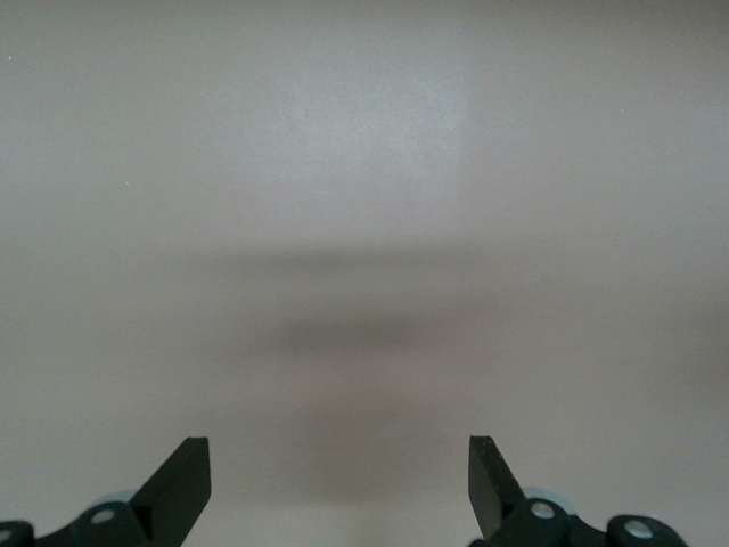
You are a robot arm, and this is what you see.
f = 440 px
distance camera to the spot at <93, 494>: 58.4 cm
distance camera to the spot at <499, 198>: 51.0 cm
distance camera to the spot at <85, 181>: 49.9 cm
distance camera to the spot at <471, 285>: 53.3 cm
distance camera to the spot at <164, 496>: 11.8 cm
